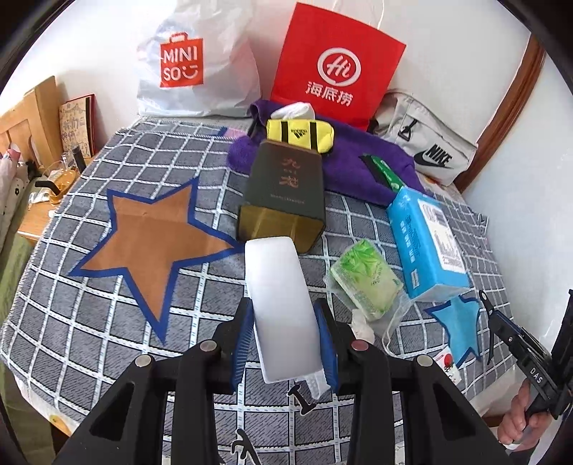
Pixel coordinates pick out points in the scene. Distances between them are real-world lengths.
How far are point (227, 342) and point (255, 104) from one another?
15.61 inches

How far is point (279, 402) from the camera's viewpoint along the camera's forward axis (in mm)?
152

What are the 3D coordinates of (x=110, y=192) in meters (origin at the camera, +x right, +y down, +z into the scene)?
(-0.223, -0.073, 0.212)

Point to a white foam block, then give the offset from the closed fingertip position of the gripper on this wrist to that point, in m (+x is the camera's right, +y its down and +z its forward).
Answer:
[275,279], offset (-0.004, -0.019, -0.016)

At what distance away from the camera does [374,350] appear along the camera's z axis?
7.1 centimetres

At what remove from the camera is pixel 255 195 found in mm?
188

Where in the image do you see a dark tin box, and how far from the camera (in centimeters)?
(283, 193), 19.5 centimeters

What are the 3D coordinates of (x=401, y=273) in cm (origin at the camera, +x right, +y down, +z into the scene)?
(15.9, 3.4, 26.3)

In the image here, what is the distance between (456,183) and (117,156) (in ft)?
3.260

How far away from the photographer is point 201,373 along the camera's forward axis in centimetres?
6.0

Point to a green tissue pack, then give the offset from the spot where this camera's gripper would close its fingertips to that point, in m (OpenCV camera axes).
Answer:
(365, 282), offset (0.081, -0.001, 0.074)

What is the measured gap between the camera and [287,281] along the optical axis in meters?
0.114

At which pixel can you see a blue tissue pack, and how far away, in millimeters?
[426, 239], 230 millimeters

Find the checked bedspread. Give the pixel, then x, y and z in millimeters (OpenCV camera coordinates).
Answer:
(200, 286), at (-76, 35, 191)

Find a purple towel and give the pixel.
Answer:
[358,168]

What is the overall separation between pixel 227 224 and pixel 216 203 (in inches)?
1.31

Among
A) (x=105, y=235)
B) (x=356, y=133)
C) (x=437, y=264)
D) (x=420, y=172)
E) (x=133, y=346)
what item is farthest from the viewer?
(x=420, y=172)

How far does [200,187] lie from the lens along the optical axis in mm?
254

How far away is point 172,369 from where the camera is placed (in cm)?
6.6

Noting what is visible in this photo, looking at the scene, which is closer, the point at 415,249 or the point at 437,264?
the point at 437,264

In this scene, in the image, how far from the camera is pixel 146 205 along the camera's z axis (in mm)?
219

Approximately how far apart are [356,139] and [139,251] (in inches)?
17.69

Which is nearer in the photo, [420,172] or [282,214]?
[282,214]
